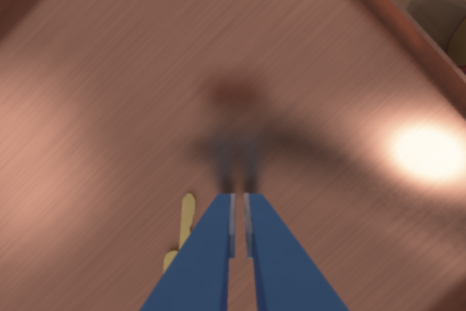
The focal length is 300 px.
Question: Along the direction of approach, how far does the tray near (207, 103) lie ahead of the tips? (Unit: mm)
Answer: 11 mm

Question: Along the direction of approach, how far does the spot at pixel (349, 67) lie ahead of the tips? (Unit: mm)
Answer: 12 mm

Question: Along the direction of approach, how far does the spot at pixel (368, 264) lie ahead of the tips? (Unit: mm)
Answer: 11 mm

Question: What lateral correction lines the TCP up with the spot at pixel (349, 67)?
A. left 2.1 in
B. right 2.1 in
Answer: B. right 2.1 in

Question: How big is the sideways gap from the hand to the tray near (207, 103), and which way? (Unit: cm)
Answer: Left 1.6 cm

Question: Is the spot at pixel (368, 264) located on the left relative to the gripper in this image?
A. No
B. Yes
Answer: A. No

